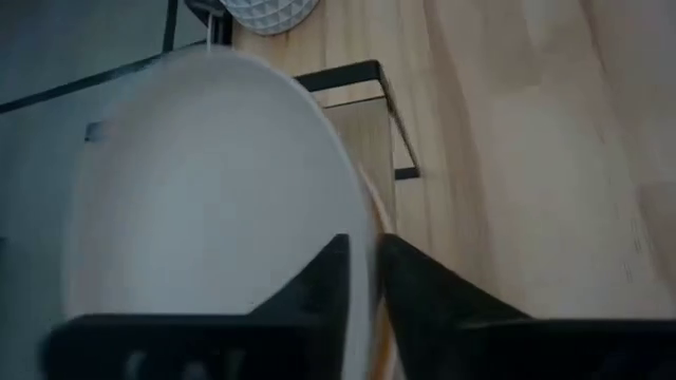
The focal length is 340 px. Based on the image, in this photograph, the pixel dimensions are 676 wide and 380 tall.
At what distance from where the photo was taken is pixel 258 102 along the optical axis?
140 millimetres

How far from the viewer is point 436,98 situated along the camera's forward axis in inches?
13.11

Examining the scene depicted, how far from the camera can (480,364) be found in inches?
1.94

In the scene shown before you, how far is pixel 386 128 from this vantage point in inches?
7.17

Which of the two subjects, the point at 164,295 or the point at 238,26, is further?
the point at 238,26

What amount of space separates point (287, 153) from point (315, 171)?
0.015 metres

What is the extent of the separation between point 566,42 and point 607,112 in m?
0.076

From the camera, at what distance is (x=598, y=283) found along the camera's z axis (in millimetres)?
253

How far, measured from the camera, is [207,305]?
0.151 metres

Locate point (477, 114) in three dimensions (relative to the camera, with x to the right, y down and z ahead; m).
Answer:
(0.127, -0.073, 0.316)

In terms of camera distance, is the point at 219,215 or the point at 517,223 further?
the point at 517,223

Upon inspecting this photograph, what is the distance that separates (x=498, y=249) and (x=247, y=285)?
0.219 meters

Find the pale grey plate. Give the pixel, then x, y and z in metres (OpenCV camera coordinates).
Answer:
[201, 190], at (-0.063, -0.001, 0.155)

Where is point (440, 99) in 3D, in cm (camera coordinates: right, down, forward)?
(9.7, -9.1, 33.1)

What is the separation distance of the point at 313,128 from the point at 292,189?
2.5cm

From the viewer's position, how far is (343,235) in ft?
0.348

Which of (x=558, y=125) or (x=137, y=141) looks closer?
(x=137, y=141)

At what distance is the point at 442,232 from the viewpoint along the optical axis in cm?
29.9
